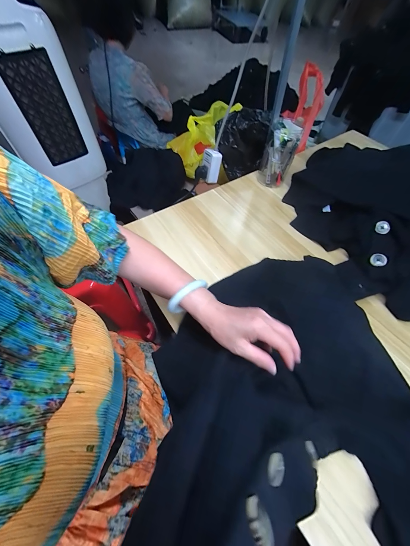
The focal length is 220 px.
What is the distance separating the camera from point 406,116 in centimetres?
158.6

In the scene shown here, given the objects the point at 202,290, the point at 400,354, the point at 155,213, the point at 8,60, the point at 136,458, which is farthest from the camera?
the point at 8,60

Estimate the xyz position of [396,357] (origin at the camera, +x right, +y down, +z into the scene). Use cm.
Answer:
(35.1, 15.6, 39.8)

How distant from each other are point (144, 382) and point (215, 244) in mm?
335

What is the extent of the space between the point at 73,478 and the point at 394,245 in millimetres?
599

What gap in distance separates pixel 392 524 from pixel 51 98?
1.459 metres

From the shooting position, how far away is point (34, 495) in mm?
158

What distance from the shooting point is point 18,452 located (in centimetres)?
16.0

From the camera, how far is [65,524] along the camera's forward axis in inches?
7.13

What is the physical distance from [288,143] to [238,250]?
1.027 ft

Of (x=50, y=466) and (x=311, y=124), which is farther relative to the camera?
(x=311, y=124)

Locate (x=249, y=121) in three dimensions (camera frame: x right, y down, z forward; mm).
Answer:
(125, -421, 600)

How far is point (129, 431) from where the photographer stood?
362 mm

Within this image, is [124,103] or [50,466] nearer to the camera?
[50,466]

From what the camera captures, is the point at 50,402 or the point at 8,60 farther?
the point at 8,60

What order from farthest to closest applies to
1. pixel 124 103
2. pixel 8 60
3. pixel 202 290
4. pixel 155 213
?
pixel 124 103 → pixel 8 60 → pixel 155 213 → pixel 202 290

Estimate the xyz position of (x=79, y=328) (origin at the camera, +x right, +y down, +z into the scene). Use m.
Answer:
(-0.130, 0.058, 0.224)

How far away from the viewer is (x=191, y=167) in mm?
833

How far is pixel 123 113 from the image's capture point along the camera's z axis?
4.079 ft

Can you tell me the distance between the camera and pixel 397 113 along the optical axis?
5.208ft

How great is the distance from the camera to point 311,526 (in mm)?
279

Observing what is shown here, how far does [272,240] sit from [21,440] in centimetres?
52.8

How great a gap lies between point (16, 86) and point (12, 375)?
3.641 feet
